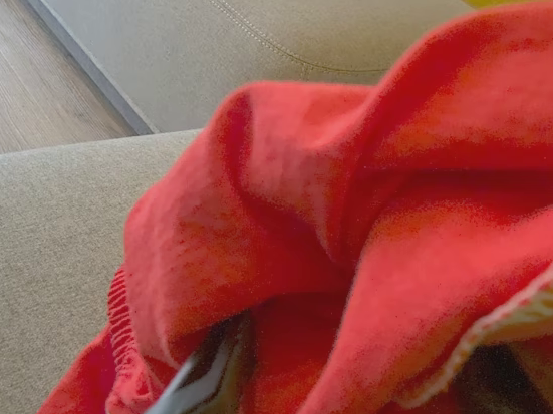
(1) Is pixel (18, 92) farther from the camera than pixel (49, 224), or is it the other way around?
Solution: Pixel (18, 92), I'd say.
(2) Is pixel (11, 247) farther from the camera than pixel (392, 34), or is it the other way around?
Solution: Pixel (392, 34), I'd say.
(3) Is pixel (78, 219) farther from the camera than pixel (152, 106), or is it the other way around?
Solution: Pixel (152, 106), I'd say.
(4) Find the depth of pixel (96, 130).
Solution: Somewhere near 871 millimetres.
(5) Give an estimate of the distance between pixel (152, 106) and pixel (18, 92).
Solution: Looks like 361 millimetres.
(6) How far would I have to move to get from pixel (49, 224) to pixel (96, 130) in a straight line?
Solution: Close to 688 millimetres.
